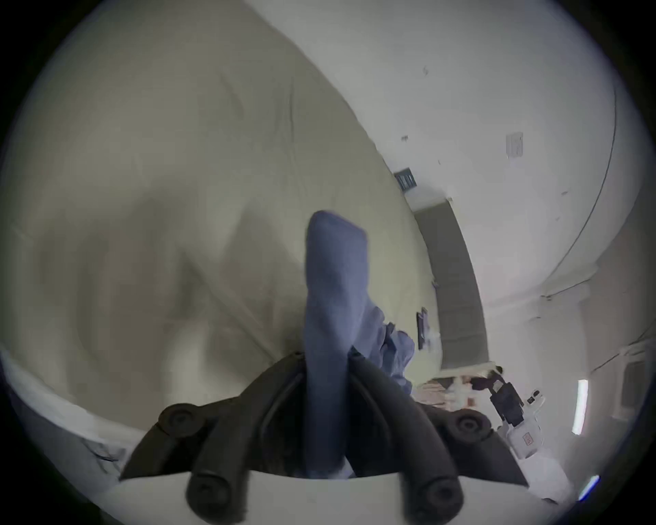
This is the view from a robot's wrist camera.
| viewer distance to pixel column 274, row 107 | 241 mm |
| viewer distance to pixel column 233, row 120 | 172 mm |
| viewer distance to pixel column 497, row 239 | 1626 mm |
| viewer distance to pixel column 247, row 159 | 186 mm |
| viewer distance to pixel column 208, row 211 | 143 mm |
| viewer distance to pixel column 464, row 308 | 896 mm |
